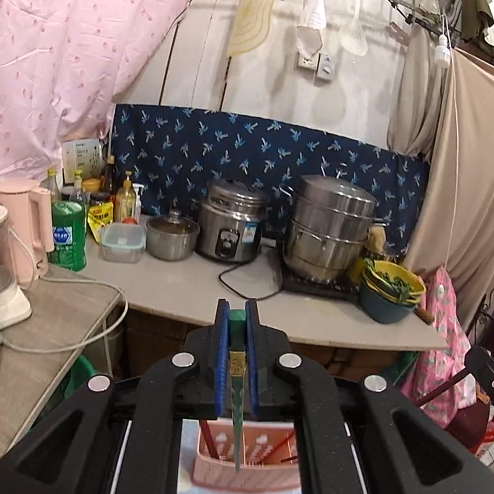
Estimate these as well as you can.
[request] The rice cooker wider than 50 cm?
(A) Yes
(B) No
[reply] B
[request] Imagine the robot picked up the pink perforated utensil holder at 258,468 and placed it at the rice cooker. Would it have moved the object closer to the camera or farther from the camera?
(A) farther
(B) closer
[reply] A
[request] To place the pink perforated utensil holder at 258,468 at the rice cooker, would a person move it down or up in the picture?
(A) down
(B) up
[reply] B
